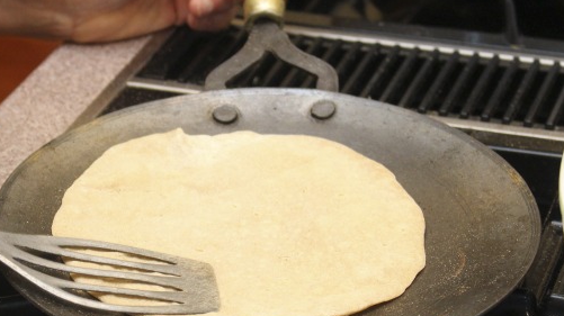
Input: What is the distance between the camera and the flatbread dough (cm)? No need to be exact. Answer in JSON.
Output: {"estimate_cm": 79}
